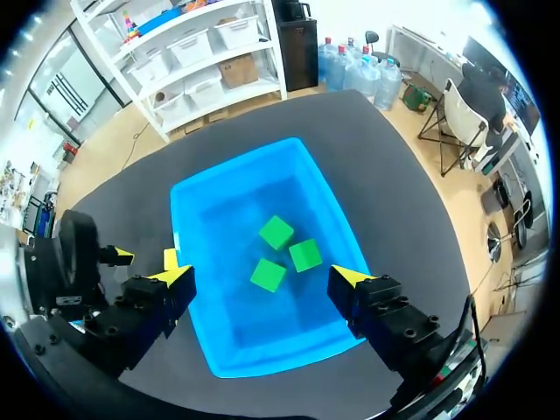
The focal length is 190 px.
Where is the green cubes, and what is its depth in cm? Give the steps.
Pixel: (269, 276)
Edge pixels: (255, 268), (282, 282)
Span in the image = sqrt((282 - 255)^2 + (282 - 268)^2) = 30 px
Actual span: about 3.2 cm
Distance from the camera = focal length * actual span / span in the image = 190 * 3.2 / 30 = 20.3 cm
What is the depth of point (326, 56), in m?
1.086
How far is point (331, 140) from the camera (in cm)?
28.6
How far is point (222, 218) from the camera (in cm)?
25.5
